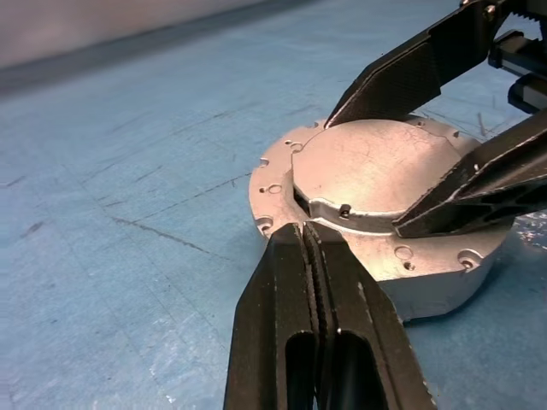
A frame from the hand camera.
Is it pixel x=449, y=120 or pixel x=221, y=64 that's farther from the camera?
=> pixel x=221, y=64
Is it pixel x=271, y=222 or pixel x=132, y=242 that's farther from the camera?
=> pixel x=132, y=242
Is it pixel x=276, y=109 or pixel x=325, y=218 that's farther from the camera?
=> pixel x=276, y=109
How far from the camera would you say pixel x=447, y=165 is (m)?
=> roughly 0.114 meters
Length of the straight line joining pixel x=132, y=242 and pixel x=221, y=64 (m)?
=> roughly 0.278 meters
